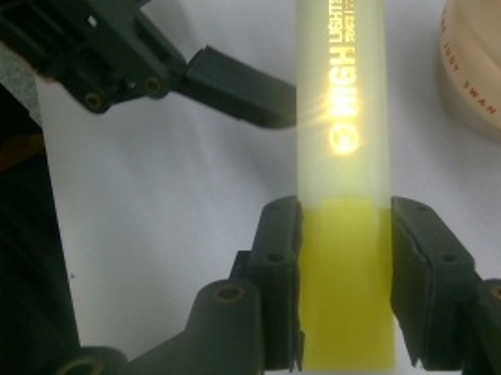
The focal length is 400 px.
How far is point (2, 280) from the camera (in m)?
0.257
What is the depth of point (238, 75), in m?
0.132
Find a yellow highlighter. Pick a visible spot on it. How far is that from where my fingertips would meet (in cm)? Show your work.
Where the fingertips would meet: at (339, 227), depth ≈ 11.2 cm
Yellow highlighter: at (344, 262), depth ≈ 8.1 cm
Ahead = object depth − fingertip depth = 8.1 − 11.2 = -3.1 cm
Right of the fingertips ≈ -0.1 cm
Down from the fingertips ≈ 0.5 cm
Distance = √(ahead² + right² + down²) = √((-3.1)² + (-0.1)² + 0.5²) = 3.1 cm
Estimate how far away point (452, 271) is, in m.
0.068
